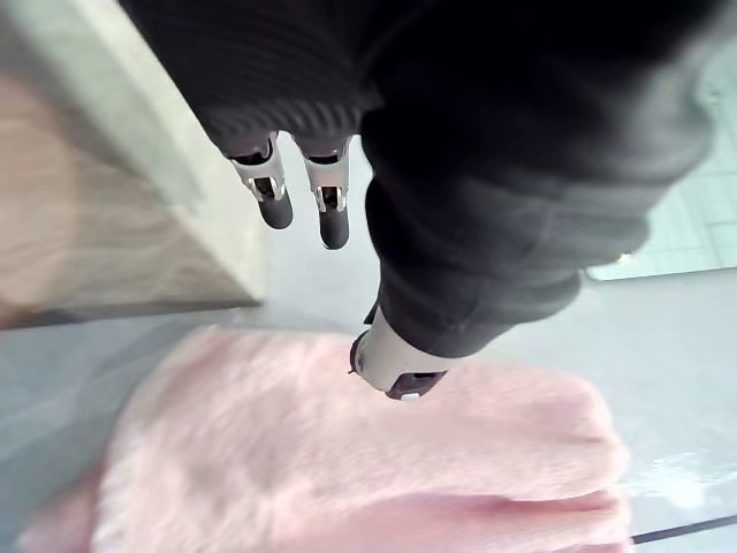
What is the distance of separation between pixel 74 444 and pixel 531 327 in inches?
14.21

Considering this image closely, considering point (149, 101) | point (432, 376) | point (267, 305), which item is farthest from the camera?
point (267, 305)

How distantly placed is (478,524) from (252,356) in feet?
0.61

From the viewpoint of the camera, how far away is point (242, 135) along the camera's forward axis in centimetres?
10.1

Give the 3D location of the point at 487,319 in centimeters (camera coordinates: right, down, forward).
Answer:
(2.2, 0.7, 7.2)

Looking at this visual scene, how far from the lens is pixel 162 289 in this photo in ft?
0.84

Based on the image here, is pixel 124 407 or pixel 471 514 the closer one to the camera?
pixel 471 514

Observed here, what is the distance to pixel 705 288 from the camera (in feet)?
0.98

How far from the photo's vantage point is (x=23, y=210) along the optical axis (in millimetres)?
165

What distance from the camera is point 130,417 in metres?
0.24

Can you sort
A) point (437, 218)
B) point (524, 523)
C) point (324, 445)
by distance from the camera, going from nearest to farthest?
point (437, 218) → point (524, 523) → point (324, 445)

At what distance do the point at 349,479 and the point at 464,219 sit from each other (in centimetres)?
19.1

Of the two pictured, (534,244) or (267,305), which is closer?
(534,244)

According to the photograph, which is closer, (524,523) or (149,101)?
(149,101)

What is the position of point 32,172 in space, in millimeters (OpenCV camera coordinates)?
(-143, -47, 144)

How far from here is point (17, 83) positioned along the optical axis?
10.9cm

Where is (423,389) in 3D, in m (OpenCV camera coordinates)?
(0.014, 0.032, 0.110)

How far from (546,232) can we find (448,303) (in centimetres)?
2.2

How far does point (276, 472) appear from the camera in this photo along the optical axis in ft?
0.69

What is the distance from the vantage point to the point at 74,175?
0.485ft

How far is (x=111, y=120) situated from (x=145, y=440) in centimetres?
20.4

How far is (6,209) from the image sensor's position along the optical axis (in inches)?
6.41

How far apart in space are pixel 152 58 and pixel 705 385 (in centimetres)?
40.5
